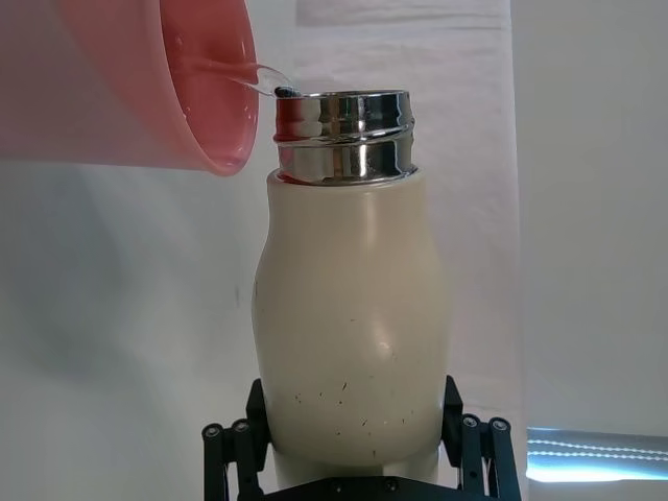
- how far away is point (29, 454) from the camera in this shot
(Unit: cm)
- 15.3 centimetres
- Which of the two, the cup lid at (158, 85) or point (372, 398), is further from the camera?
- point (372, 398)
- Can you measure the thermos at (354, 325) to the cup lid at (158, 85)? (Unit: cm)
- 7.7 centimetres
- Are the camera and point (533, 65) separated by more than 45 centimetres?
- yes
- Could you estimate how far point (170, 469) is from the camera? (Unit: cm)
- 24.9 centimetres
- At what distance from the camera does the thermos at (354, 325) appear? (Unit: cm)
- 11.3 centimetres
